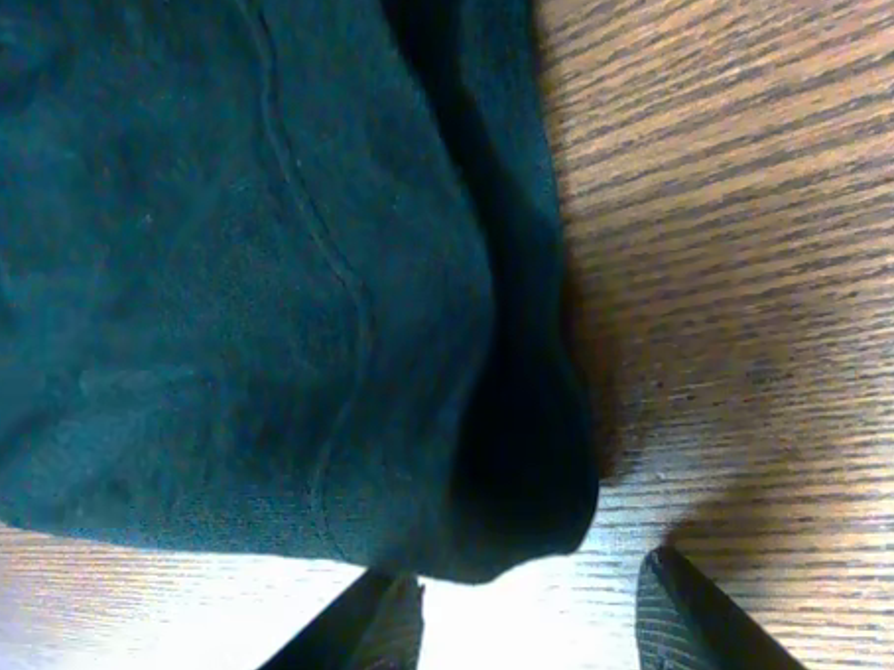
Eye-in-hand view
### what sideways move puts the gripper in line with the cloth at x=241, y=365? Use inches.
2.1 left

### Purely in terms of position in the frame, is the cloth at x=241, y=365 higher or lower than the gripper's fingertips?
higher

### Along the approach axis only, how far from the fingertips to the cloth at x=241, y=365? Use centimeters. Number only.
3.2

